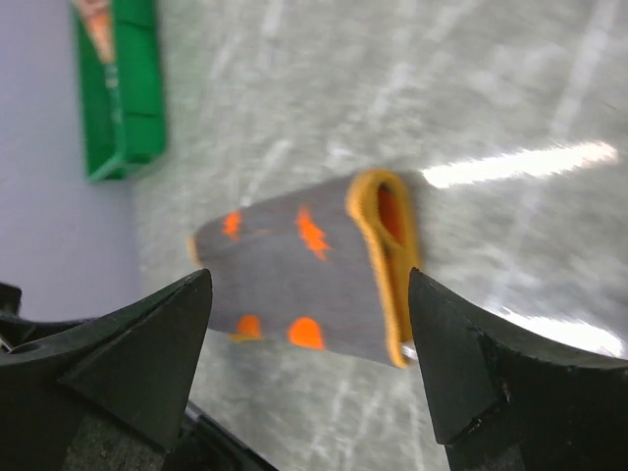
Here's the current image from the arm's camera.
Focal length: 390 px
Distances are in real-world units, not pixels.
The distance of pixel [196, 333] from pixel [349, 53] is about 22 cm.
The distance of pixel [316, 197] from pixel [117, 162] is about 38 cm.
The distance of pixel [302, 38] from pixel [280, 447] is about 37 cm.
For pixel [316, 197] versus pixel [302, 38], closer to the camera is pixel [316, 197].
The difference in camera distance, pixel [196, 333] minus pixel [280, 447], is -24 cm.
